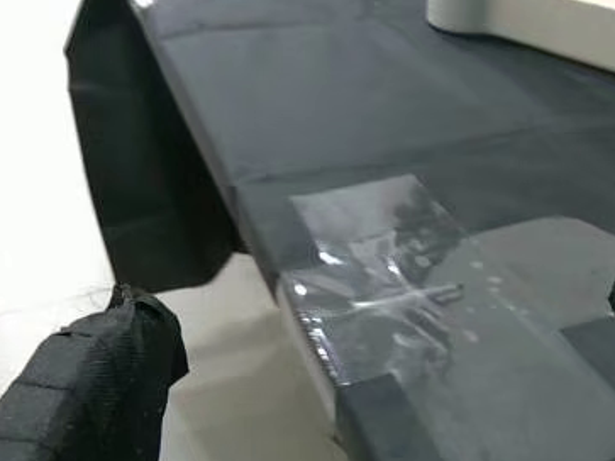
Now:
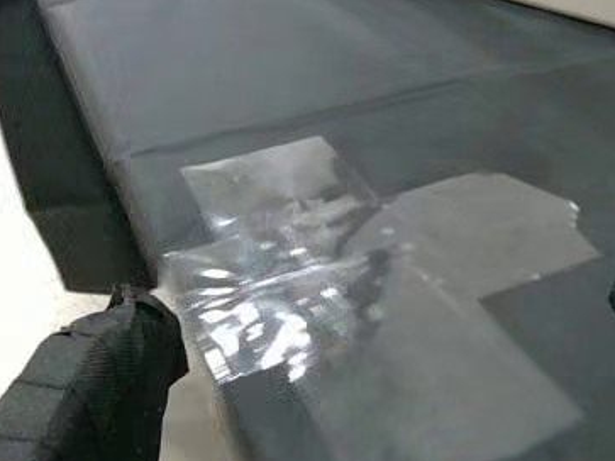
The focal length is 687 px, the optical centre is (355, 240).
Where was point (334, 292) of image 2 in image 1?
[432, 315]
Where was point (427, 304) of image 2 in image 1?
[514, 331]
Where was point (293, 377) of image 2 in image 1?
[400, 385]
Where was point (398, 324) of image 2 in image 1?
[490, 346]
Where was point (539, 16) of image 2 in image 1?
[611, 70]
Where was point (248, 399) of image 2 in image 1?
[361, 402]
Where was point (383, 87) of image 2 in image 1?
[467, 132]
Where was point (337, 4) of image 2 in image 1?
[421, 50]
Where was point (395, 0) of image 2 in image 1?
[475, 49]
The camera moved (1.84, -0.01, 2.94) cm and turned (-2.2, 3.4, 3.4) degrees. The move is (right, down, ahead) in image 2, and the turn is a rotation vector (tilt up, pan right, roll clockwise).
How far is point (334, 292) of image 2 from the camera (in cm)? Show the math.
Match in image 1: (432, 315)
Lens distortion: small
Corrected for the turn = (432, 315) rotated by (2.2, -3.4, -3.4) degrees = (394, 285)
Disparity in x = 394 - 334 = 60 px
Pixels from centre = 394 - 355 = 39 px
Depth = (focal length · move right - pixels from centre · move ahead) / disparity = (687 · 1.84 - 39 · 2.94) / 60 = (1264.08 - 114.66) / 60 = 1149.42 / 60 = 19.2 cm
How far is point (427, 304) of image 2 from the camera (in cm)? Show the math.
Match in image 1: (514, 331)
Lens distortion: small
Corrected for the turn = (514, 331) rotated by (2.2, -3.4, -3.4) degrees = (475, 295)
Disparity in x = 475 - 427 = 48 px
Pixels from centre = 475 - 355 = 120 px
Depth = (focal length · move right - pixels from centre · move ahead) / disparity = (687 · 1.84 - 120 · 2.94) / 48 = (1264.08 - 352.8) / 48 = 911.28 / 48 = 19.0 cm
